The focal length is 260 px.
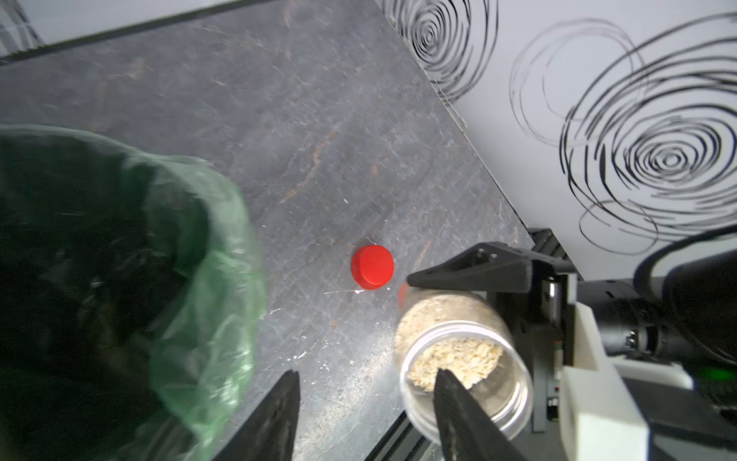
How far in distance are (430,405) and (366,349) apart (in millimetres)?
284

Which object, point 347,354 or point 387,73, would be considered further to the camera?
point 387,73

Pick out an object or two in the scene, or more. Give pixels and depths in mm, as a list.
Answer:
- green liner [214,247]: 156 mm

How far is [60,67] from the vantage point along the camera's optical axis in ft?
1.181

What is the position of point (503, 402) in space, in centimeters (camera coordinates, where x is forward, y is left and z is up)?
(14.7, -7.8, -9.0)

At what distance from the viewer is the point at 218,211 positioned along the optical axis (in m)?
0.158

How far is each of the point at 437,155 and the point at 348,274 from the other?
0.315m

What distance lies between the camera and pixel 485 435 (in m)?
0.063

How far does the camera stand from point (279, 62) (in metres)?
0.478

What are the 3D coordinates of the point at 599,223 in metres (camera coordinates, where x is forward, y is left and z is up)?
(0.542, -0.490, 0.020)

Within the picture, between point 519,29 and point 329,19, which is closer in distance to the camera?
point 519,29

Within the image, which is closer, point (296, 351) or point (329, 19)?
point (296, 351)

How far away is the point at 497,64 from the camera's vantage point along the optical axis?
20.77 inches

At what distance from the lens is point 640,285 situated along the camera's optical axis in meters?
0.180

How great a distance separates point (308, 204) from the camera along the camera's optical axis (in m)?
0.438

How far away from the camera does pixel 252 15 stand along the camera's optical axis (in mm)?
481

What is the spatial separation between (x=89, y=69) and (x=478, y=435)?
591mm

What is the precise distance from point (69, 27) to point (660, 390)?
707 mm
